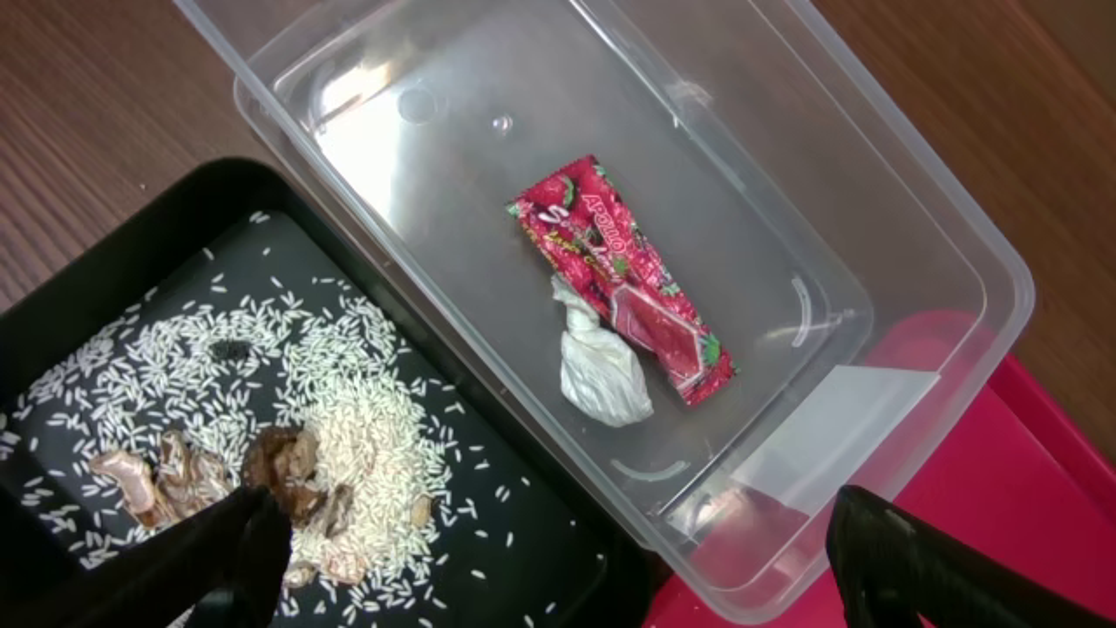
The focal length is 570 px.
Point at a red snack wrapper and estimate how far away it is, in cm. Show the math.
Location: (571, 211)
Edge pixels: (547, 178), (713, 392)
Size in the image = √((713 − 547)² + (392 − 178)²) = 271 px
True size ≈ 13.4 cm
Distance from the camera = focal length × true size ÷ size in the image = 570 × 13.4 ÷ 271 = 28.2 cm
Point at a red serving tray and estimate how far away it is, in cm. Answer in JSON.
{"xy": [1013, 487], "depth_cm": 32.5}
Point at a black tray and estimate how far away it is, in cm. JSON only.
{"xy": [579, 557], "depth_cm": 27.8}
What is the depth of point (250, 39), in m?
0.282
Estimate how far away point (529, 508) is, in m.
0.276
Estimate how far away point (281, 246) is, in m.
0.271
